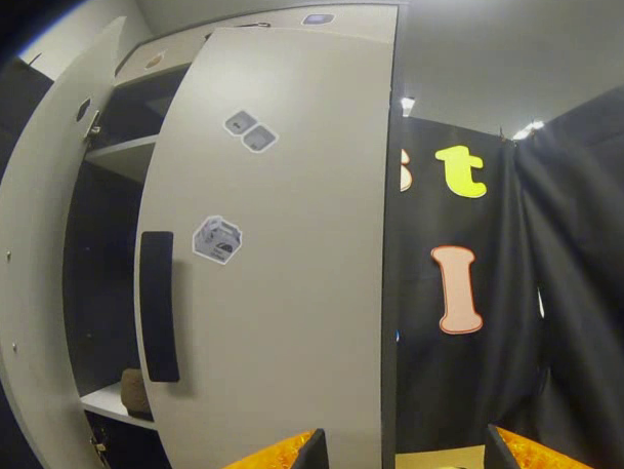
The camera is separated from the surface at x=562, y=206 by 0.87 meters.
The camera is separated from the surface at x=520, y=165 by 1.18 meters.
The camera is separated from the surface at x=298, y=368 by 0.29 meters.
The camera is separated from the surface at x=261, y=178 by 0.32 meters.
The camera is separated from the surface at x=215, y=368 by 0.28 meters.
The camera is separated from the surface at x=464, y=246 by 1.09 meters.
